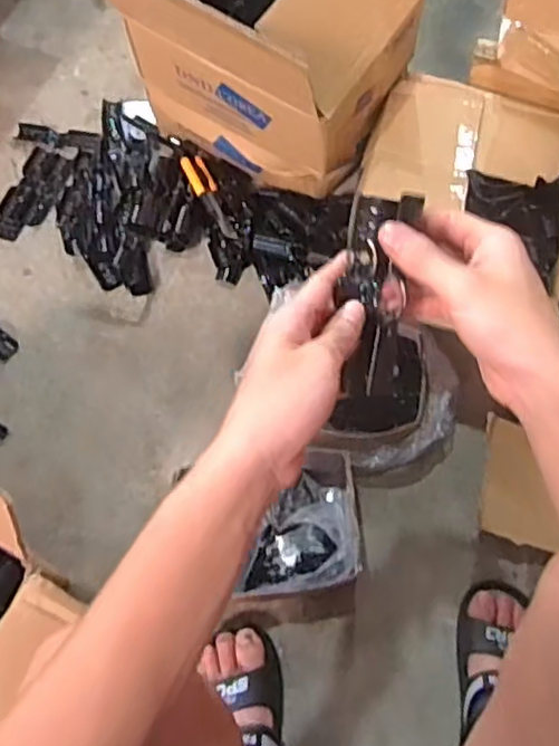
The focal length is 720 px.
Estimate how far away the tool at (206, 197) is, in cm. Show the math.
Edges: (188, 156), (229, 239)
Real size across the view ≈ 13.8 cm
Size in the image = √((229 - 188)² + (239 - 156)²) = 93 px
Depth = focal length · real size / size in the image = 720 · 13.8 / 93 = 106.8 cm
